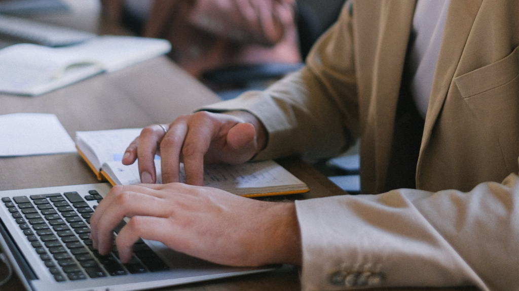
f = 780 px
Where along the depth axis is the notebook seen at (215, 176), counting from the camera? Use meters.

That's 0.76 meters.

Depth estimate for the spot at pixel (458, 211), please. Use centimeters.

Looks like 62 centimeters.

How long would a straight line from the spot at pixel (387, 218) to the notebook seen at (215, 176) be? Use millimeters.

Estimated: 204 millimeters.

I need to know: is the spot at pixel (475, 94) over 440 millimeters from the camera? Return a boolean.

true

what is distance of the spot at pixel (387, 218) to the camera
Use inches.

About 24 inches from the camera.

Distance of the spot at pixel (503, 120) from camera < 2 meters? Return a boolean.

true

